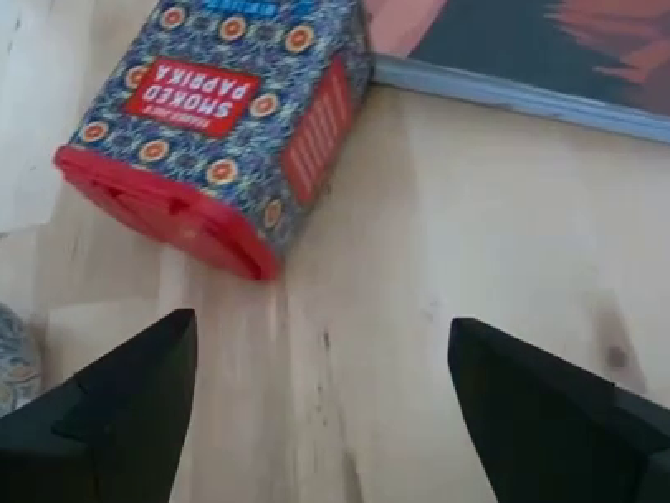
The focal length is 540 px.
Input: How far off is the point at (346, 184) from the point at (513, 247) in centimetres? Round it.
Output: Approximately 5 cm
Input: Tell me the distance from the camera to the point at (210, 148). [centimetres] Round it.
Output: Approximately 14 cm
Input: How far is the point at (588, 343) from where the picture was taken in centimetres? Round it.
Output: Approximately 14 cm
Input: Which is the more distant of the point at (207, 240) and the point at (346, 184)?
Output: The point at (346, 184)
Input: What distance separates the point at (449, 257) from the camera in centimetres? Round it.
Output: Approximately 16 cm
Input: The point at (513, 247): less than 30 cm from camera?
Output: Yes
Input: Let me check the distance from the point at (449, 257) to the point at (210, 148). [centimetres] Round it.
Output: Approximately 8 cm
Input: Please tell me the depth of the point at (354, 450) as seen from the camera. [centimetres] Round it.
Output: Approximately 14 cm
